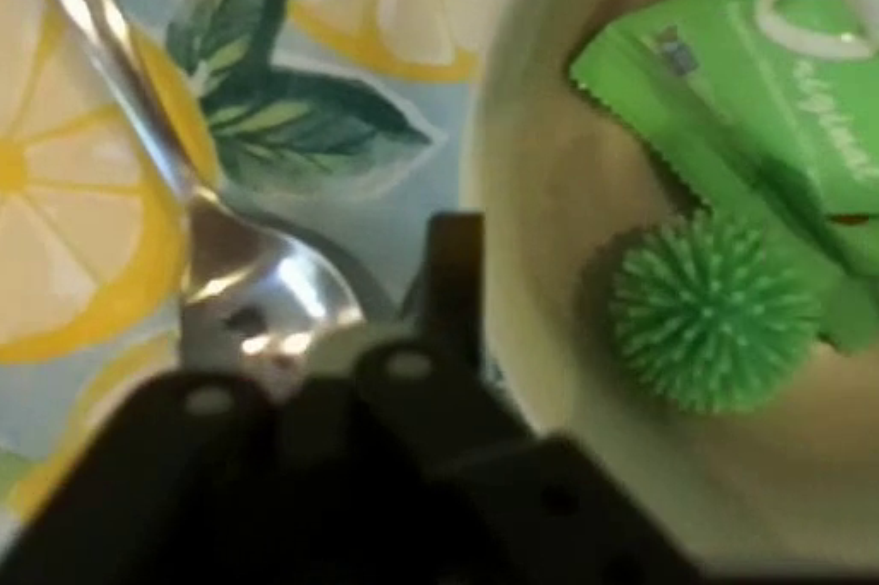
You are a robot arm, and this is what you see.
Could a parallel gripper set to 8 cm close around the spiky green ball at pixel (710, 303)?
yes

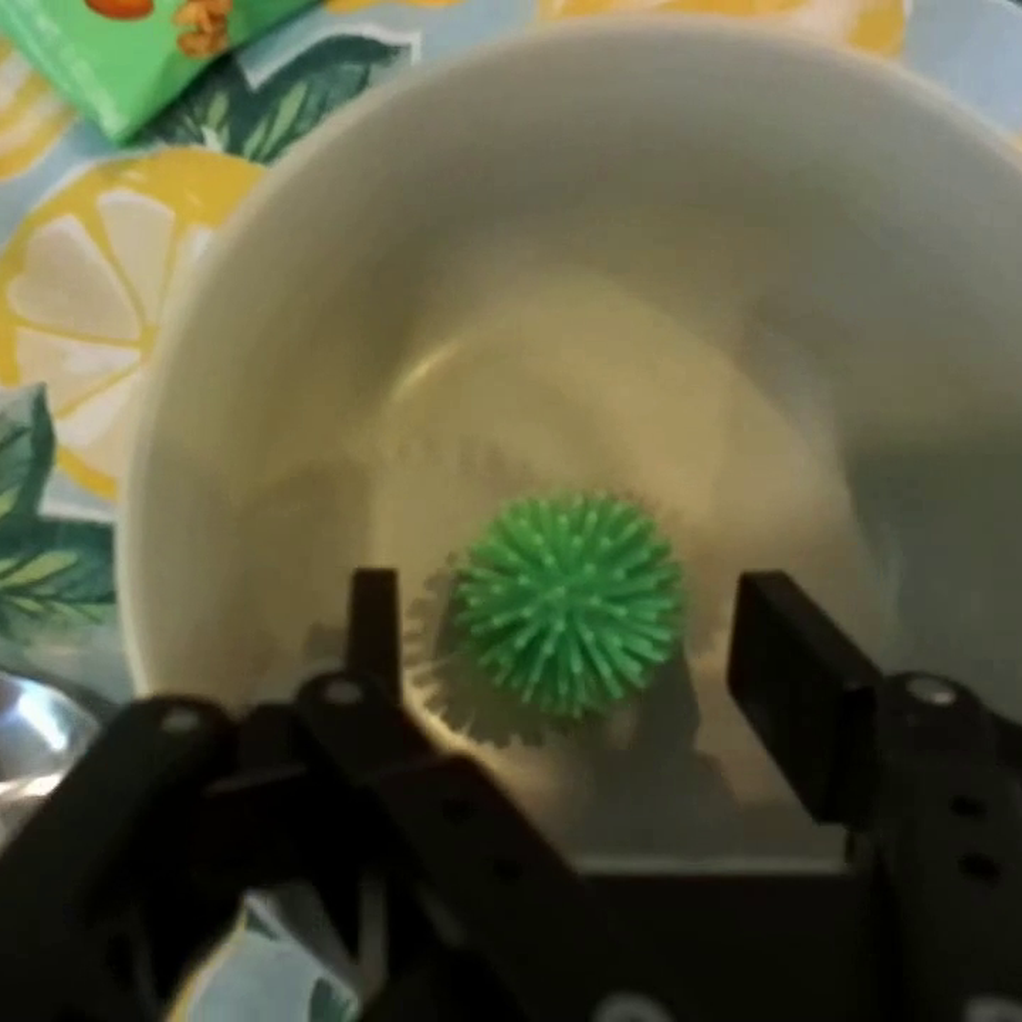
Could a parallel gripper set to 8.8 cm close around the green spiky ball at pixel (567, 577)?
yes

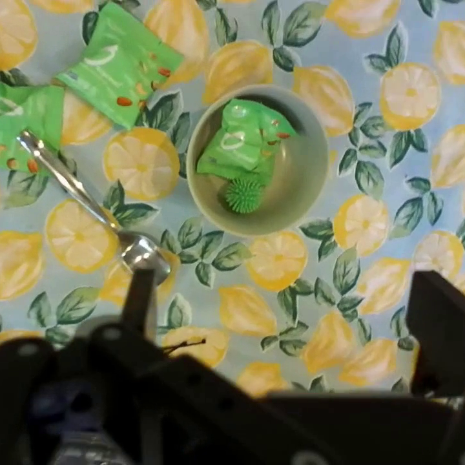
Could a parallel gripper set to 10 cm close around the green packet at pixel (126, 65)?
yes

